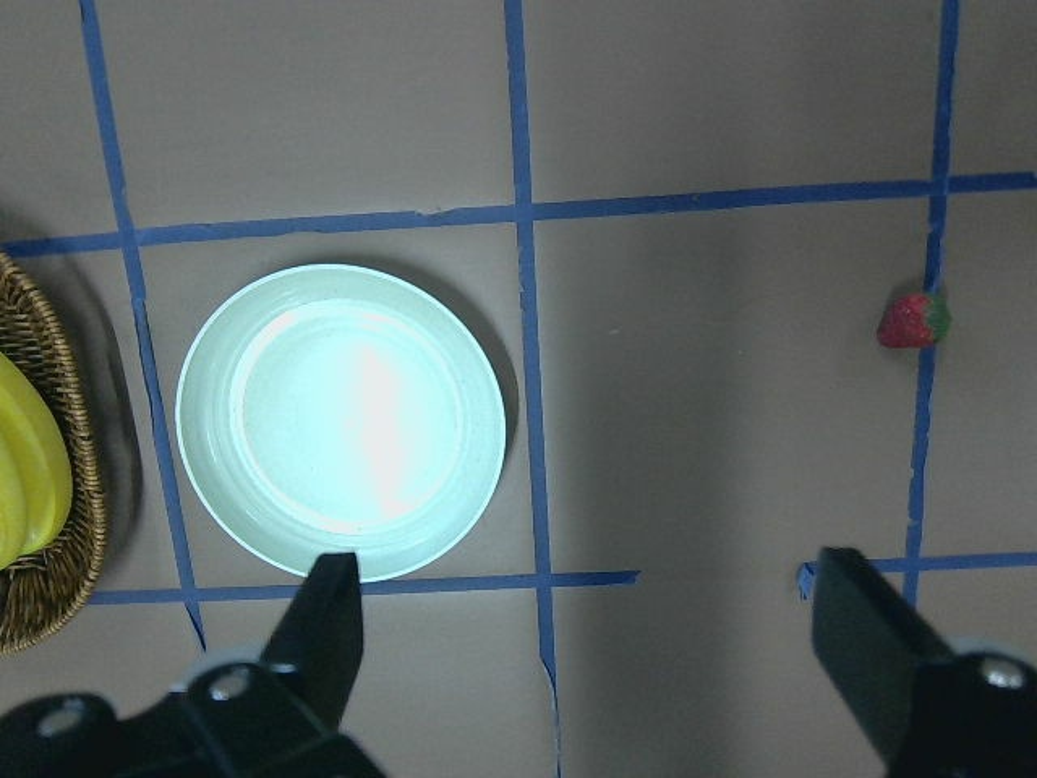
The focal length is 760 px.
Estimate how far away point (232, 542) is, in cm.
49.6
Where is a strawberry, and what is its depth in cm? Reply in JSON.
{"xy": [916, 320], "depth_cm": 42.1}
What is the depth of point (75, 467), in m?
0.46
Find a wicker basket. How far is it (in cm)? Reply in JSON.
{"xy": [49, 584], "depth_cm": 48.5}
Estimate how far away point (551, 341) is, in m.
0.46
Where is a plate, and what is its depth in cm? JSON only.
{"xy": [341, 406], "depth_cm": 46.6}
